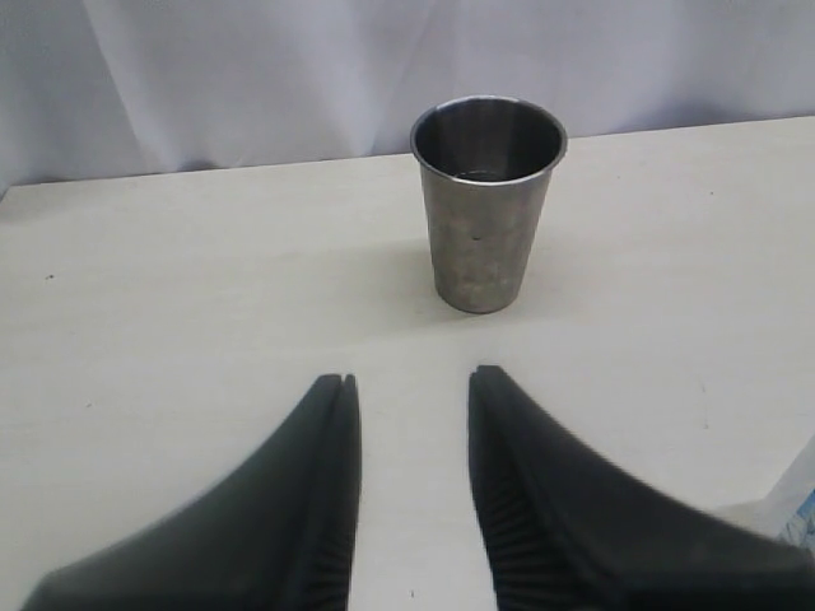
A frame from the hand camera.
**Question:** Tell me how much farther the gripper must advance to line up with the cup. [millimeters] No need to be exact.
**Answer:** 235

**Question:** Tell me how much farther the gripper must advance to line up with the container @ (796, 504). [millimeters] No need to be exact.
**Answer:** 129

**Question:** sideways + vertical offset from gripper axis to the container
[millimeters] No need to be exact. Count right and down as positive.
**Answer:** +174, +123

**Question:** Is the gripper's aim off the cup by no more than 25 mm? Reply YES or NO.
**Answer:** NO.

